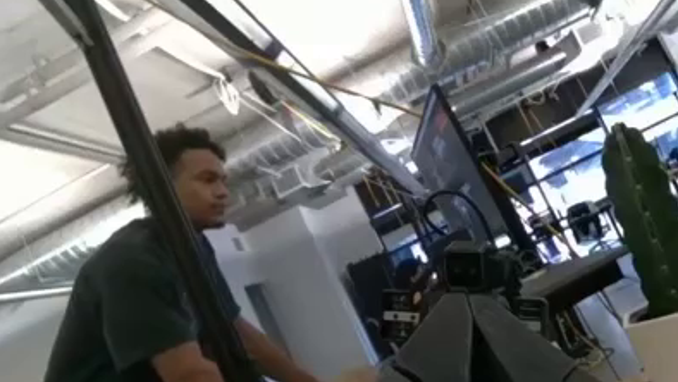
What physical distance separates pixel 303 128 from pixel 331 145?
51.5 centimetres

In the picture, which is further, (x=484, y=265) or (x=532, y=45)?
(x=532, y=45)

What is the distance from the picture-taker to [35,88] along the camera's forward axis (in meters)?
3.090

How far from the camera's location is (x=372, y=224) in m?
5.537

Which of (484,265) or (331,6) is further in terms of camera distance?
(331,6)

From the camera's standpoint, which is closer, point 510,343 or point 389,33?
point 510,343

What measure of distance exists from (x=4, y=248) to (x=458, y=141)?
4.353m

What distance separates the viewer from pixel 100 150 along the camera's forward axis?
384.7 cm

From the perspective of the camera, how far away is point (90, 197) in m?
4.516

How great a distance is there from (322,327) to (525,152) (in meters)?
2.663

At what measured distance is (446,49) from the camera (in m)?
4.457

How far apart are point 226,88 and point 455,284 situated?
357.8 centimetres

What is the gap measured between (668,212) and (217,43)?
2103 millimetres

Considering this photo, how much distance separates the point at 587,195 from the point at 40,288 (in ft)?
16.038

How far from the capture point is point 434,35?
4.102 metres

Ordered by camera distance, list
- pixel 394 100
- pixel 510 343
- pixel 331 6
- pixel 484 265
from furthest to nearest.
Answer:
pixel 394 100
pixel 331 6
pixel 484 265
pixel 510 343

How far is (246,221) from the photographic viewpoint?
5729 millimetres

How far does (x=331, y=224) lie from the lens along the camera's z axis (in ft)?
18.394

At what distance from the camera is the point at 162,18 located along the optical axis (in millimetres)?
3026

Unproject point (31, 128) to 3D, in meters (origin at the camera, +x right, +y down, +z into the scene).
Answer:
(-1.728, -0.352, 3.460)

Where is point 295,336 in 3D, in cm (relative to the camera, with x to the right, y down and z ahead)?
(-40.2, 140.0, 539.2)

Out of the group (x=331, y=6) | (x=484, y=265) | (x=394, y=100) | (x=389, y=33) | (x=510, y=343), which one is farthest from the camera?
(x=394, y=100)

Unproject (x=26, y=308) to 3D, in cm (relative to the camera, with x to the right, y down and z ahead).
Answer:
(-258.2, 99.7, 499.8)
